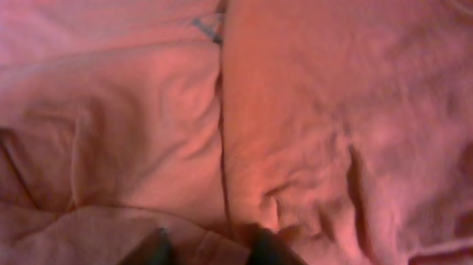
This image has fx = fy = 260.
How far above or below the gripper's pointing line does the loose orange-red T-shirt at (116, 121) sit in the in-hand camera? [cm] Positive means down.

-2.9

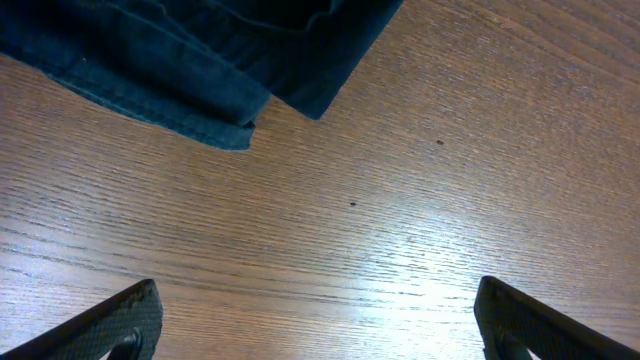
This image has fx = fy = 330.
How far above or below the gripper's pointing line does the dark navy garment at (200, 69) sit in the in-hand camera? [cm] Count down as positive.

-5.9

